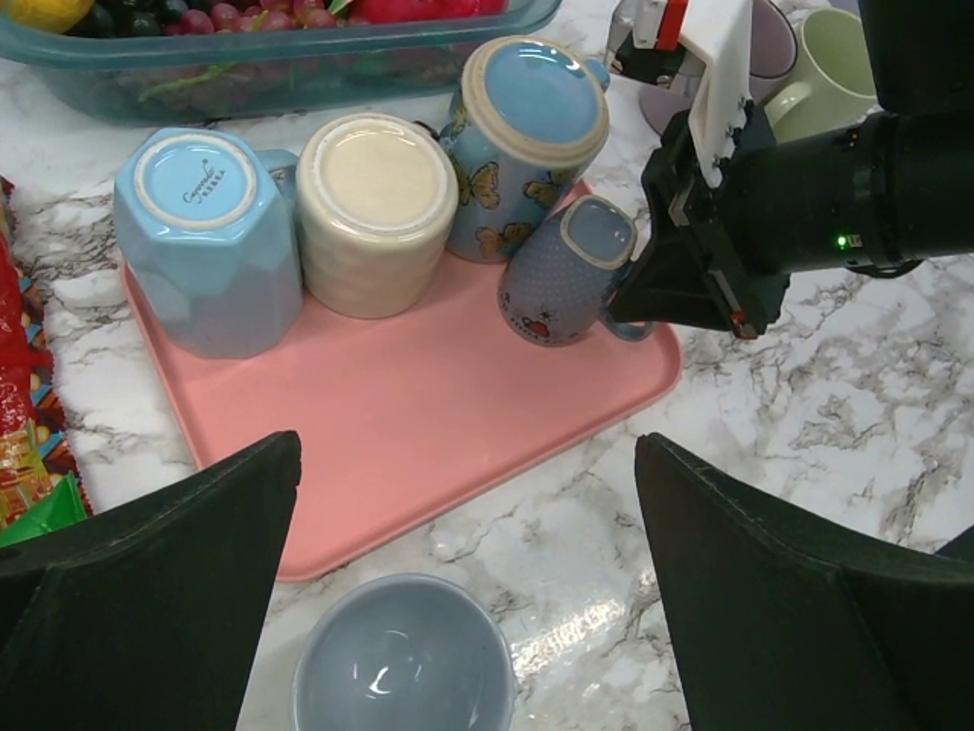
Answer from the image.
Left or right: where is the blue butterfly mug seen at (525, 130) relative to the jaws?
right
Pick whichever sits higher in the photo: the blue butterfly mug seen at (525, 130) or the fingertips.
the blue butterfly mug seen at (525, 130)
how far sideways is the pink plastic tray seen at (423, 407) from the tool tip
left 34 mm
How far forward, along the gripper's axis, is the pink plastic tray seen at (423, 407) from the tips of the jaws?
134 mm
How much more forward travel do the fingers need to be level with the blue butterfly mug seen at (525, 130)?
205 mm
